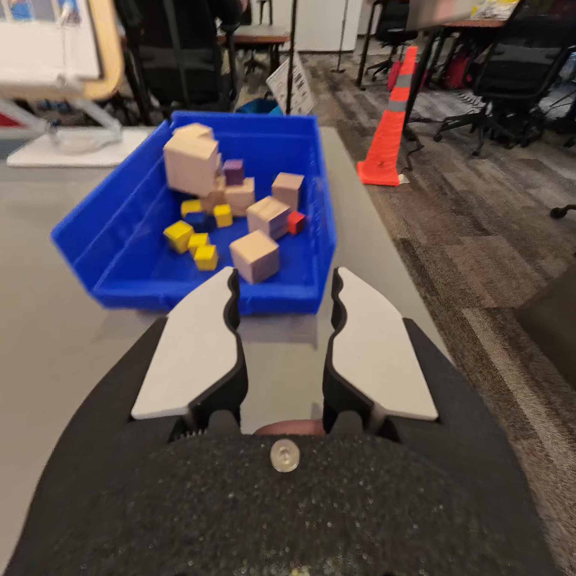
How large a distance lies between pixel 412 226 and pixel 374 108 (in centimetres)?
232.5

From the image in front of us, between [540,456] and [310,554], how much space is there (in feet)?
3.783

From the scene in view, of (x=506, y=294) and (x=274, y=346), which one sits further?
(x=506, y=294)

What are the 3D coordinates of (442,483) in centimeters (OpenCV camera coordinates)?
(2.9, 3.7, 4.6)

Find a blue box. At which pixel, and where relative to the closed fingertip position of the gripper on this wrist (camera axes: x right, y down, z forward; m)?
(124,224), offset (-0.167, -0.055, 0.105)

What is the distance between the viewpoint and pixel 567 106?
2.780m

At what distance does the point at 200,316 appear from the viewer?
3.56 inches

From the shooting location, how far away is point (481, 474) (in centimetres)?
5.0

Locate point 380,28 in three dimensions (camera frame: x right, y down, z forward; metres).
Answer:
(1.327, -3.712, 3.455)

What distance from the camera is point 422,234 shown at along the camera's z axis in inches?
56.27

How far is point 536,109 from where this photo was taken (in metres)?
2.198

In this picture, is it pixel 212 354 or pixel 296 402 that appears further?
pixel 296 402

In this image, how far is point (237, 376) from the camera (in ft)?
0.229

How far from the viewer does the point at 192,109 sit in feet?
4.304

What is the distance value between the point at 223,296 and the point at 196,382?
0.133 feet

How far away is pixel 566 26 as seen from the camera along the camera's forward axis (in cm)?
156.1

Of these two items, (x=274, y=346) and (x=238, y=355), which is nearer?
(x=238, y=355)

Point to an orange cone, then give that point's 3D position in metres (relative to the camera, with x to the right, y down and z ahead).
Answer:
(389, 131), at (0.662, -1.020, 1.572)

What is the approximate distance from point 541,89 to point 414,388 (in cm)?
298.5
